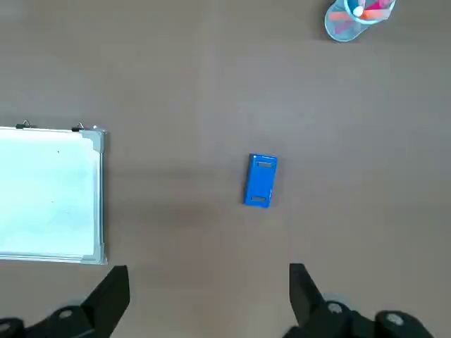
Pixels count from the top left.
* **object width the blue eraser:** 5.5 centimeters.
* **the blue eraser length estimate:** 10.7 centimeters.
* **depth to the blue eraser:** 55.6 centimeters.
